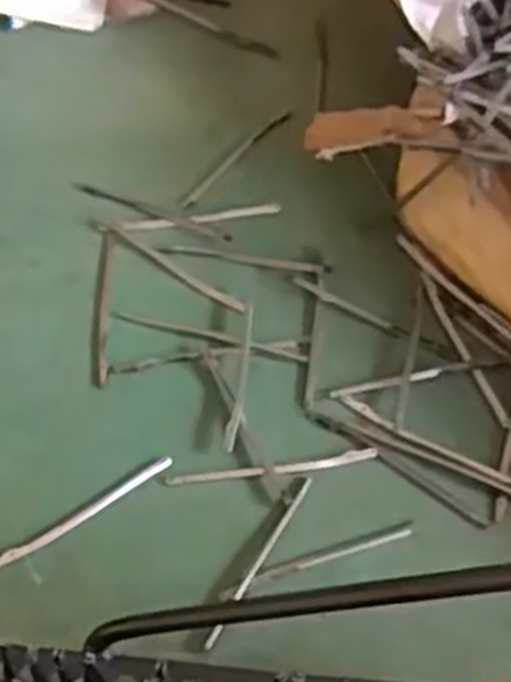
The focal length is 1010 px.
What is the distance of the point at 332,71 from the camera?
685mm

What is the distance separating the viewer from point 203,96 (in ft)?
2.166

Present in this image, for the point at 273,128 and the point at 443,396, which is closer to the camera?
the point at 443,396

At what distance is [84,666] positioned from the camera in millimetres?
320

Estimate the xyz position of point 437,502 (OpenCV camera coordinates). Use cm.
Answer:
(8.8, 7.9, 49.9)

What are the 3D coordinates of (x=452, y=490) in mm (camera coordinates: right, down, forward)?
(95, 74, 503)

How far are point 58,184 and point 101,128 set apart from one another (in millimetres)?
51

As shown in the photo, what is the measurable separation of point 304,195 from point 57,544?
0.258 m

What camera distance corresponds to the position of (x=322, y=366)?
1.778 feet

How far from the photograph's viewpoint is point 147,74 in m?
0.669

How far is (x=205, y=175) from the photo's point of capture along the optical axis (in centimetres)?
62.2

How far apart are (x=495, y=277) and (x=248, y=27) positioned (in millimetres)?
261

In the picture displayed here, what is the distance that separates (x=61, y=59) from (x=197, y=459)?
1.009 feet

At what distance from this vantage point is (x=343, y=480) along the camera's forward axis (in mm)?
501

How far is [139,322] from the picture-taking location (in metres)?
0.557

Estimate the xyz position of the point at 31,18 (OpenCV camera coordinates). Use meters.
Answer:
(-0.149, -0.210, 0.693)

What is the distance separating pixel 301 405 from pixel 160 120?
0.221 metres

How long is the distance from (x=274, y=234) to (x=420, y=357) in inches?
4.42

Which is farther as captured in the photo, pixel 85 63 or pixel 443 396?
pixel 85 63

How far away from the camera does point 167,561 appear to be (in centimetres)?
47.3
